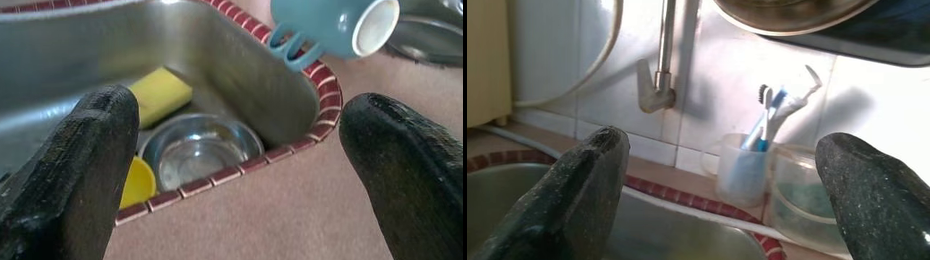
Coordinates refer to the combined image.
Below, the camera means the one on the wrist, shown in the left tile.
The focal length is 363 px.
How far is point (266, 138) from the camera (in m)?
0.426
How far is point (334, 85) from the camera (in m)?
0.305
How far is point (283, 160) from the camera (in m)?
0.231
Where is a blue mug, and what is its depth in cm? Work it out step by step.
Location: (320, 5)
Endpoints: (270, 4), (391, 34)
Size in the image = √((391 − 270)² + (34 − 4)²) = 125 px
Real size ≈ 11.2 cm
Depth = focal length × real size / size in the image = 363 × 11.2 / 125 = 32.5 cm
